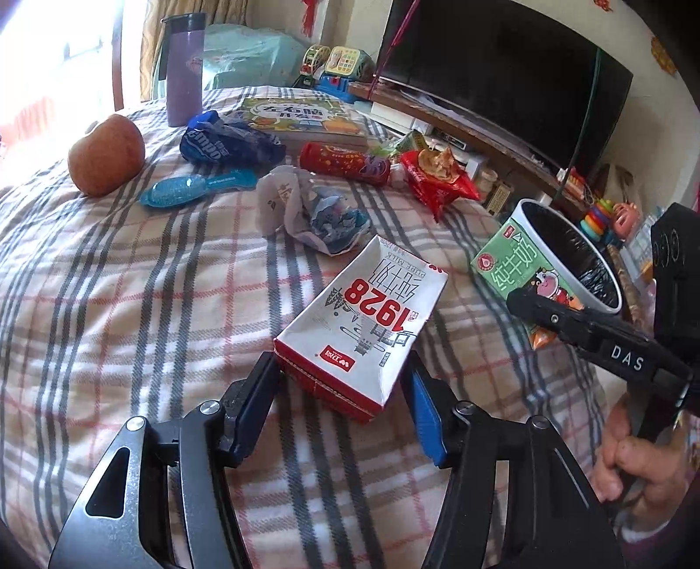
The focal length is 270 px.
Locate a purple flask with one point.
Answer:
(184, 72)

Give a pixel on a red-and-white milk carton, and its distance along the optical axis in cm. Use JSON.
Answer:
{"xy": [368, 315], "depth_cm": 11.4}

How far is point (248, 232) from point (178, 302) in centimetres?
7.3

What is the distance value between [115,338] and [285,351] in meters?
0.107

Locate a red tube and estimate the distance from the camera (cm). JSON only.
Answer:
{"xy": [346, 162], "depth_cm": 24.6}

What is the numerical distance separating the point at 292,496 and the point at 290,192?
6.49 inches

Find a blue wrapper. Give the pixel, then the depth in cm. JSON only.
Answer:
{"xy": [228, 145], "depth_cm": 21.1}

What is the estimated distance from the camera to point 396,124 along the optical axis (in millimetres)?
1120

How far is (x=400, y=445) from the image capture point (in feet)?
0.369

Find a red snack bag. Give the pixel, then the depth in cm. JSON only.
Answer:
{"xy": [436, 184], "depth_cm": 21.7}

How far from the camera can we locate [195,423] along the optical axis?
0.218 ft

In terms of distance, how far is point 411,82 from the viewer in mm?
1087

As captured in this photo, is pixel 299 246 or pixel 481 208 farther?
pixel 481 208

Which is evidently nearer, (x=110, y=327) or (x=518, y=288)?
(x=110, y=327)

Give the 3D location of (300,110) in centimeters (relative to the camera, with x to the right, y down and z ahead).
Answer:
(-5.3, -25.6, 32.8)

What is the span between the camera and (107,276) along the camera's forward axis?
5.26 inches

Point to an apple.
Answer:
[107, 156]

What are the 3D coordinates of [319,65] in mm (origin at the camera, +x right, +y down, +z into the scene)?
(-106, -1356, 1235)

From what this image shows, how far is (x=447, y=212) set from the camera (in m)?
0.247

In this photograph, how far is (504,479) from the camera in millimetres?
98

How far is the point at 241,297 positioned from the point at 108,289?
3.77 inches

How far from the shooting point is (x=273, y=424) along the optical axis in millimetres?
108

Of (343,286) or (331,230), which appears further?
(331,230)
